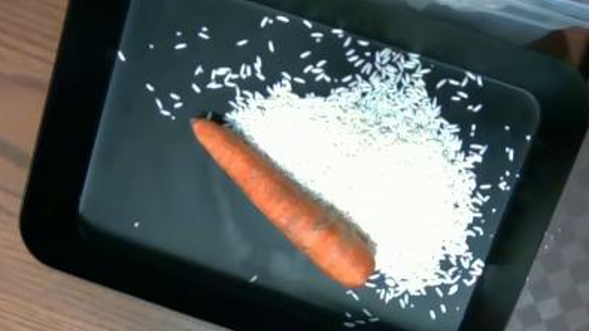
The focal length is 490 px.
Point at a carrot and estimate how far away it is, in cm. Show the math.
Position in the image: (278, 221)
Opposite edges: (194, 117), (369, 275)
Size in the image = √((369 − 194)² + (275 − 117)²) = 236 px
Real size ≈ 13.5 cm
Depth = focal length × real size ÷ size in the image = 490 × 13.5 ÷ 236 = 28.0 cm
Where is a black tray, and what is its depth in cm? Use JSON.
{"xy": [115, 178], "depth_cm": 29.9}
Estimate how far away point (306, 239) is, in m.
0.267
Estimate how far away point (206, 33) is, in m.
0.282
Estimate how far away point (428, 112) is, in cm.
27.6
